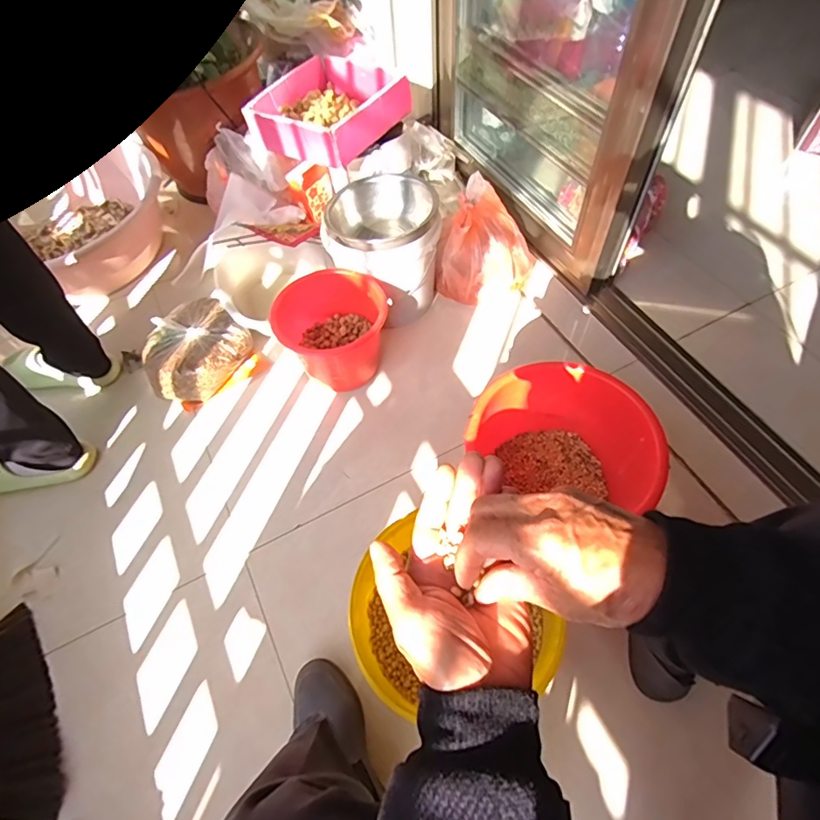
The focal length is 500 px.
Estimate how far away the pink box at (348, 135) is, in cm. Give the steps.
Endpoints: (242, 109), (411, 109)
True size: about 40.9 cm
Apparent size = 411 - 242 = 169 px
Depth = focal length * true size / apparent size = 500 * 40.9 / 169 = 121.0 cm
